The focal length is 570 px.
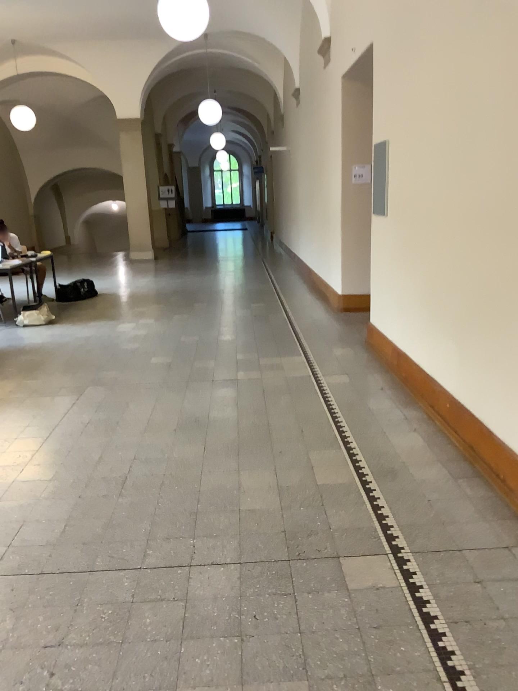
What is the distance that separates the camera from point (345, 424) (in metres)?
3.69

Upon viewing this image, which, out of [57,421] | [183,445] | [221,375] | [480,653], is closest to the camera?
[480,653]

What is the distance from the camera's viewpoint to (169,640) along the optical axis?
6.35 feet

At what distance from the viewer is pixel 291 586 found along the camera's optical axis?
2174mm

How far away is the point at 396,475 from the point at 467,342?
854mm

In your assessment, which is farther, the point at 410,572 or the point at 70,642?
the point at 410,572

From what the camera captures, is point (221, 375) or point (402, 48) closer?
point (402, 48)

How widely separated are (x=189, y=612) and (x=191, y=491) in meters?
0.89

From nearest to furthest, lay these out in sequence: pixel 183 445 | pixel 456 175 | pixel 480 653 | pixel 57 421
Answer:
pixel 480 653 < pixel 456 175 < pixel 183 445 < pixel 57 421

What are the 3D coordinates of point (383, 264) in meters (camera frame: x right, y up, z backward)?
(1.09, 0.64, -4.99)

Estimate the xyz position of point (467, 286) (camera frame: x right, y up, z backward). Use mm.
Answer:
(1155, 286, -3178)

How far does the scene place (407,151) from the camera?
410cm

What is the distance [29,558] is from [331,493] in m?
1.40

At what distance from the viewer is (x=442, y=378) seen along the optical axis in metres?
3.67

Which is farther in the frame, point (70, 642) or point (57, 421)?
point (57, 421)

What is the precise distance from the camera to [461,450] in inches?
126

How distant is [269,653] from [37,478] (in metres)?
1.77

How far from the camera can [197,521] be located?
264cm

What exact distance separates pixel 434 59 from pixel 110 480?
3.07m

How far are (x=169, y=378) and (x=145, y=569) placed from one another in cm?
251

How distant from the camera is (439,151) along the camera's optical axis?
11.3 ft

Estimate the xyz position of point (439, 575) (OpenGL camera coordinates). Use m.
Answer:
(0.69, -0.90, -2.19)

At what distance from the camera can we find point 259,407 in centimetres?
404
